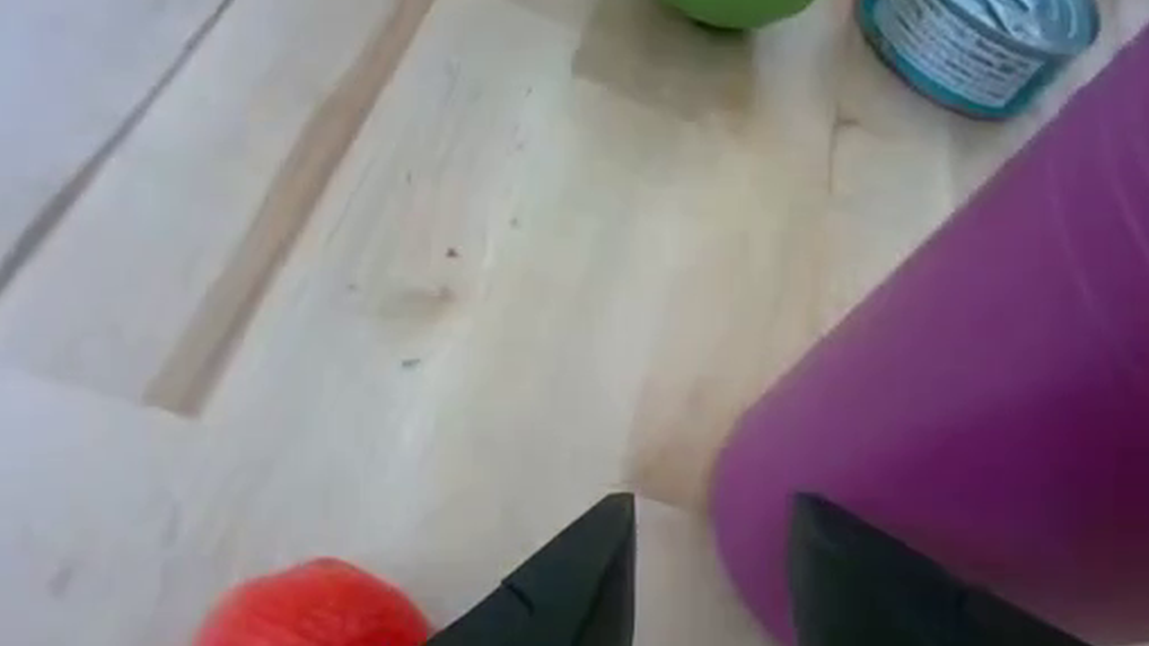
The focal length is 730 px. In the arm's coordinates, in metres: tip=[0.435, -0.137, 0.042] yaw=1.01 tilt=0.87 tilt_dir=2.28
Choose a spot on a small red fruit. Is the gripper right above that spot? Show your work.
Small red fruit: at (317, 622)
Spot straight below the gripper: (613, 590)
Offset right in the image ~ -0.054 m
Offset up in the image ~ -0.015 m
Image right, in the arm's axes = (cos(yaw), sin(yaw)) = (cos(1.01), sin(1.01)) = (0.532, 0.847)
Image up, in the arm's axes = (-sin(yaw), cos(yaw)) = (-0.847, 0.532)
Move = offset right * image right + offset up * image up = -0.054 * (0.532, 0.847) + (-0.015) * (-0.847, 0.532) = (-0.016, -0.054) m
Goal = tip + move = (0.435, -0.137) + (-0.016, -0.054) = (0.419, -0.191) m
Distance to move = sqrt((-0.016)**2 + (-0.054)**2) = 0.056 m
Lined up (within 0.02 m)? 0.056 >= 0.02, so no
